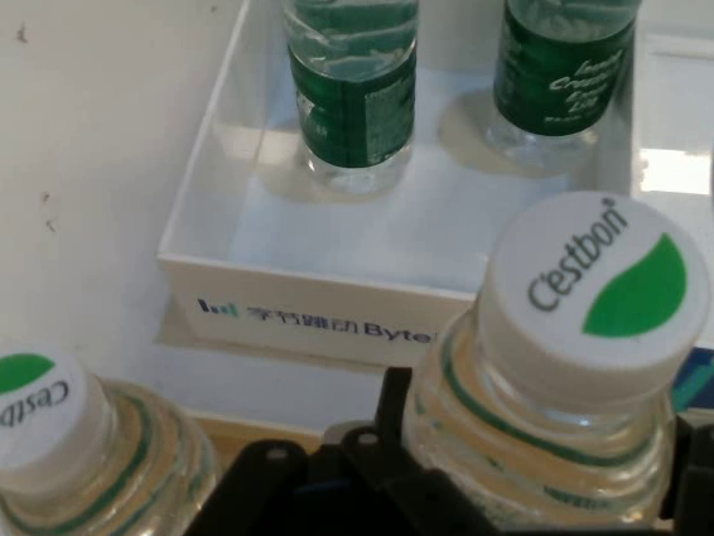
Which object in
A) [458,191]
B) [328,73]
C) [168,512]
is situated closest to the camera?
[168,512]

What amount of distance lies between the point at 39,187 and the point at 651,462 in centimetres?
40.3

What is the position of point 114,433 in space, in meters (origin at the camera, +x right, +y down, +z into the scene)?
(-0.057, 0.039, 0.180)

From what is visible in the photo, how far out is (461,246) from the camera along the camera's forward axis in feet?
1.352

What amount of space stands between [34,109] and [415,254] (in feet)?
0.845

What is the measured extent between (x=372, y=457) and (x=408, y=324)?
209 mm

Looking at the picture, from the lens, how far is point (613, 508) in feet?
0.435

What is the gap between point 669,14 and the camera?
15.97 inches

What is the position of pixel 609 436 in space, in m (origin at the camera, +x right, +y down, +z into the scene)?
(0.042, 0.028, 0.127)

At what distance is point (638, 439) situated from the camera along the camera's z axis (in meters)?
0.131

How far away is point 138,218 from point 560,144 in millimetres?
237

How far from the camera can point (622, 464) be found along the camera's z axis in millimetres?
130

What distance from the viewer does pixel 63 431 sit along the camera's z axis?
16.1cm

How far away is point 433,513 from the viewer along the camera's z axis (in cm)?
10.4

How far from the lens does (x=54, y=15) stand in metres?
0.520

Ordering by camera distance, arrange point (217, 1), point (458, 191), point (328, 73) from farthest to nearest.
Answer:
1. point (217, 1)
2. point (458, 191)
3. point (328, 73)

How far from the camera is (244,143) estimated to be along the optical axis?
42.0 cm

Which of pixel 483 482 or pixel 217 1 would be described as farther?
pixel 217 1

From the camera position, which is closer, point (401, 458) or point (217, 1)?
point (401, 458)

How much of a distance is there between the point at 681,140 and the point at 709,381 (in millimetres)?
111

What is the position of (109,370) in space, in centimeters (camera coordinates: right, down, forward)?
(-12.5, 5.2, 38.9)

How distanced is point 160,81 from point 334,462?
401 millimetres

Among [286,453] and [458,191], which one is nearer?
[286,453]
